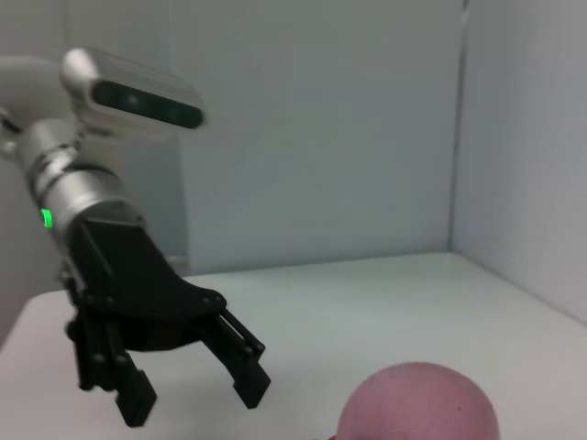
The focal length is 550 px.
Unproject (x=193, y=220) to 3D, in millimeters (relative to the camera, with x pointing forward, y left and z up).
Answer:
(828, 159, 1)

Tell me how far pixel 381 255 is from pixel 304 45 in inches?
13.84

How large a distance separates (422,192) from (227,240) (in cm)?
32.4

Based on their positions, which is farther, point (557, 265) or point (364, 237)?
point (364, 237)

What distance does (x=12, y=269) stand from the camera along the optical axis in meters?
1.227

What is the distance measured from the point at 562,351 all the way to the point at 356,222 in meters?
0.390

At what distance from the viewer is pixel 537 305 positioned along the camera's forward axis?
68.4cm

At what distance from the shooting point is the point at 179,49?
767 mm

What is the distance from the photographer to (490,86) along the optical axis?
31.46 inches

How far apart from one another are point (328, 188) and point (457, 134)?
22.4 cm

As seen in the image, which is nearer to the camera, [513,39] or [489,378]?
[489,378]

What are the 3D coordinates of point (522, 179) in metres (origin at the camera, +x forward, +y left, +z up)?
(0.740, -0.294, 0.056)

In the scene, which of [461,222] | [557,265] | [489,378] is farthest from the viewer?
[461,222]

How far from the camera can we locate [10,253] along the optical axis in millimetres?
1219

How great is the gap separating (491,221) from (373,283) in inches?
7.90

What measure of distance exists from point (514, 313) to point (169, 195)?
30.79 inches

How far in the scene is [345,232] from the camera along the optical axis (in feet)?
2.930

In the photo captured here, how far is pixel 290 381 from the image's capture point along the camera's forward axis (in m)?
0.528

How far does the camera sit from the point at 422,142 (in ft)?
2.911

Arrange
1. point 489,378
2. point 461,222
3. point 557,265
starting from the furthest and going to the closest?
1. point 461,222
2. point 557,265
3. point 489,378

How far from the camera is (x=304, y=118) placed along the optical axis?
0.832 metres

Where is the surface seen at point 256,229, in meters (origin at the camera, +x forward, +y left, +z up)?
(0.853, 0.067, -0.013)
